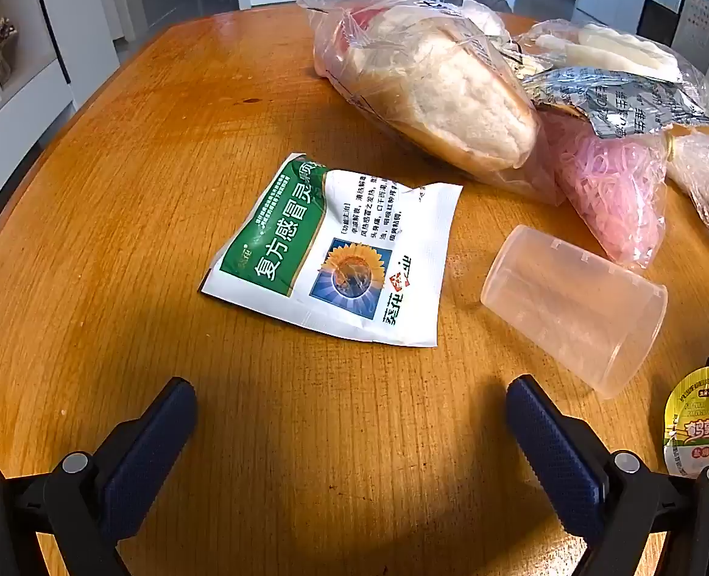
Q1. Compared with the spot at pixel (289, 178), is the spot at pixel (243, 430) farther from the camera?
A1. No.

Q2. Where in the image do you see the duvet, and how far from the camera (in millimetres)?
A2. No duvet visible.

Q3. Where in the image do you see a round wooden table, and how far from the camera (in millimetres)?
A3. (241, 94), 208 millimetres

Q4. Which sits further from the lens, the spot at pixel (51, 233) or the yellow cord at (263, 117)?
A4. Not in this picture.

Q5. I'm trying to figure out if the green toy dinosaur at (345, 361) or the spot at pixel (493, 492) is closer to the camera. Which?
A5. No green toy dinosaur in this image.

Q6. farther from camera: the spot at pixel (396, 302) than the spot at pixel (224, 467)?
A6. Yes.

